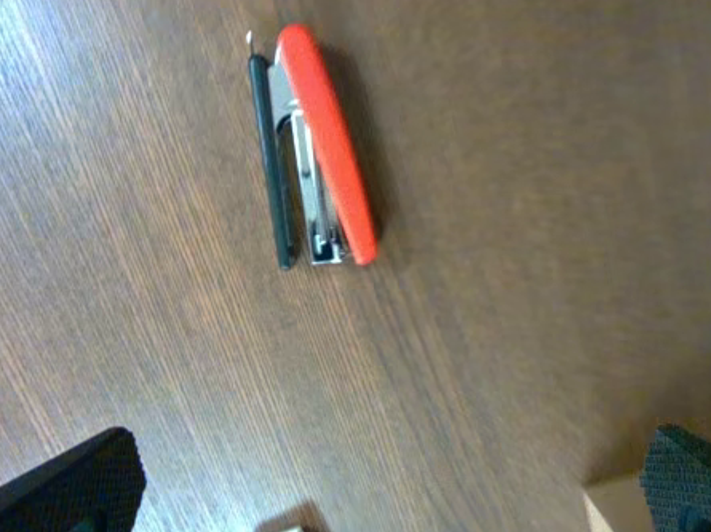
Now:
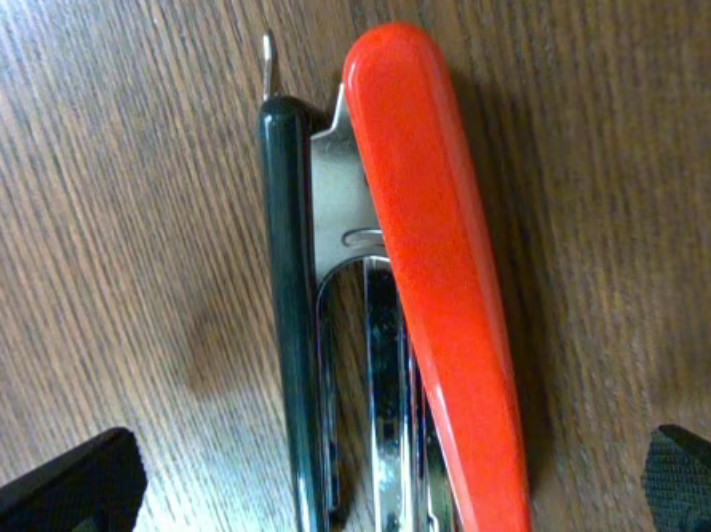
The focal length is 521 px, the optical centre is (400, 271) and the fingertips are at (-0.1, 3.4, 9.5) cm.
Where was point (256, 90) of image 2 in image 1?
[243, 56]
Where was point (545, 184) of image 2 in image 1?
[366, 89]
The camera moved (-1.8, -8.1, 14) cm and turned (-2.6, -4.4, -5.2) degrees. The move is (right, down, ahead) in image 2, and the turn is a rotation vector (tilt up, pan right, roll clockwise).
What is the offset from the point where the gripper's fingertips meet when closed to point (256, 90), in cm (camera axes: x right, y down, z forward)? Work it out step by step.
Same point in image 1: (243, 56)
Lens distortion: small
Without the rotation = (243, 56) rotated by (2.6, 4.4, 5.2) degrees = (304, 20)
Parallax in y = 20 − 90 = -70 px
Pixels from centre = 20 − 271 = -251 px
Depth = (focal length × move down − pixels from centre × move ahead) / parallax = (521 × (-8.1) − (-251) × 14) / (-70) = (-4220.1 − (-3514)) / (-70) = -706.1 / (-70) = 10.1 cm
Right of the camera = (x − centre x) × depth / focal length = (256 − 400) × 10.1 / 521 = -2.8 cm
Down from the camera = (y − centre y) × depth / focal length = (90 − 271) × 10.1 / 521 = -3.5 cm
Offset = (right, down, depth) − fingertips = (-2.8, -3.5, 10.1) − (-0.1, 3.4, 9.5) = (-2.7, -6.9, 0.6) cm
Is that point where the fingertips would close? no
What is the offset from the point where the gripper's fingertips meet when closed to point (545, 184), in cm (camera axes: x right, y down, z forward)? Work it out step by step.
Same point in image 1: (366, 89)
Lens distortion: small
Without the rotation = (366, 89) rotated by (2.6, 4.4, 5.2) degrees = (424, 62)
Parallax in y = 62 − 184 = -122 px
Pixels from centre = 62 − 271 = -209 px
Depth = (focal length × move down − pixels from centre × move ahead) / parallax = (521 × (-8.1) − (-209) × 14) / (-122) = (-4220.1 − (-2926)) / (-122) = -1294.1 / (-122) = 10.6 cm
Right of the camera = (x − centre x) × depth / focal length = (545 − 400) × 10.6 / 521 = 3.0 cm
Down from the camera = (y − centre y) × depth / focal length = (184 − 271) × 10.6 / 521 = -1.8 cm
Offset = (right, down, depth) − fingertips = (3.0, -1.8, 10.6) − (-0.1, 3.4, 9.5) = (3.1, -5.2, 1.1) cm
Is that point where the fingertips would close? no
